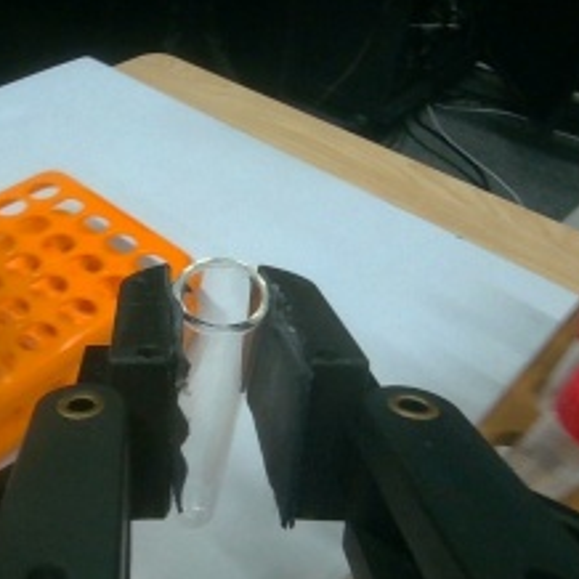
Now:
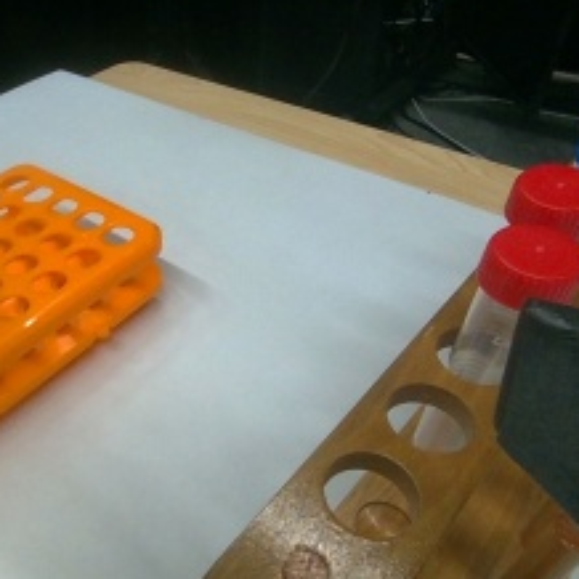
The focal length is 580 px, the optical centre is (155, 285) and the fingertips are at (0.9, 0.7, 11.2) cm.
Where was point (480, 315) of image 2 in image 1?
[546, 433]
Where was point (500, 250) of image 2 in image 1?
out of view
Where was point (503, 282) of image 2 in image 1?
out of view
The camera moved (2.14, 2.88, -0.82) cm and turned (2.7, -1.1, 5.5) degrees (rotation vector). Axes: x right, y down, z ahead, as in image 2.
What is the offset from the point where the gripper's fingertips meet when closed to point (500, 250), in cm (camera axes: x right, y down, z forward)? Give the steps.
In image 1: out of view, so can't triangulate
Estimated depth ≈ 13.6 cm
Right of the camera = (x − centre x) × depth ÷ focal length = (500 − 155) × 13.6 ÷ 580 = 8.1 cm
Down from the camera = (y − centre y) × depth ÷ focal length = (250 − 285) × 13.6 ÷ 580 = -0.8 cm
From the fingertips = (right, down, depth) − fingertips = (8.1, -0.8, 13.6) − (0.9, 0.7, 11.2) = (7.2, -1.5, 2.4) cm
Would closing now pinch that exact spot? no
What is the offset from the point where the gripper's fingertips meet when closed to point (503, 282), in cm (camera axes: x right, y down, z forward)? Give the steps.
In image 1: out of view, so can't triangulate
Estimated depth ≈ 13.5 cm
Right of the camera = (x − centre x) × depth ÷ focal length = (503 − 155) × 13.5 ÷ 580 = 8.1 cm
Down from the camera = (y − centre y) × depth ÷ focal length = (282 − 285) × 13.5 ÷ 580 = -0.1 cm
From the fingertips = (right, down, depth) − fingertips = (8.1, -0.1, 13.5) − (0.9, 0.7, 11.2) = (7.2, -0.8, 2.3) cm
Would closing now pinch that exact spot? no
